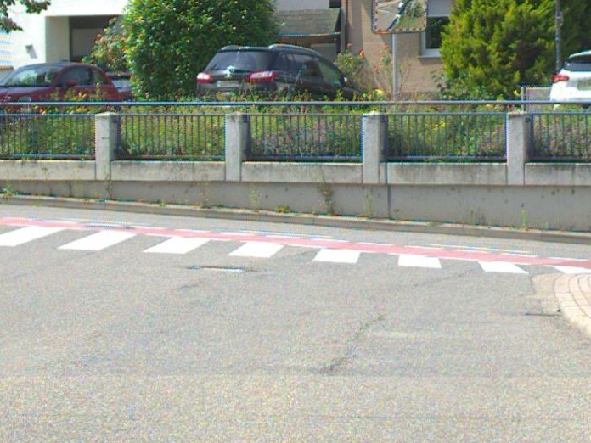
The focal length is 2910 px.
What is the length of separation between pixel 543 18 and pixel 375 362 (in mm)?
45746

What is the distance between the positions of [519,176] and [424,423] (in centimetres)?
3403

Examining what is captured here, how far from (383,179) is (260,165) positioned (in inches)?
91.0

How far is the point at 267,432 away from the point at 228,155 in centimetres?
3709

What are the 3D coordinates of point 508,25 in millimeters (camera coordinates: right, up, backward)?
(4661, 4262, -63717)

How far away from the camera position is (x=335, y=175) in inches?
1914

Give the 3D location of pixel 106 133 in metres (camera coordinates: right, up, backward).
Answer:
(-3.32, 1.53, -51.14)

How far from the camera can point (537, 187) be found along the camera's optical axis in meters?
47.1

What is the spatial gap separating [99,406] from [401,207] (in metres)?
34.1

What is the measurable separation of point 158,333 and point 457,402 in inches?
261

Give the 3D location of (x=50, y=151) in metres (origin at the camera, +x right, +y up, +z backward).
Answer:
(-4.36, 1.23, -51.80)

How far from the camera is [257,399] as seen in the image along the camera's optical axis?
47.5 feet

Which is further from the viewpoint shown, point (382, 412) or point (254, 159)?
point (254, 159)

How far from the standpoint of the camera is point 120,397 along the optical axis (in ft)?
47.6

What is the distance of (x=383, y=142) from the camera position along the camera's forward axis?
48.6m

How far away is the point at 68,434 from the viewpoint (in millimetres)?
12739

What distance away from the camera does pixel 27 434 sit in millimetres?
12666

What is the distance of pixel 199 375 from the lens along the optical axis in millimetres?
16151

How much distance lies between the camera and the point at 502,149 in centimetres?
4750
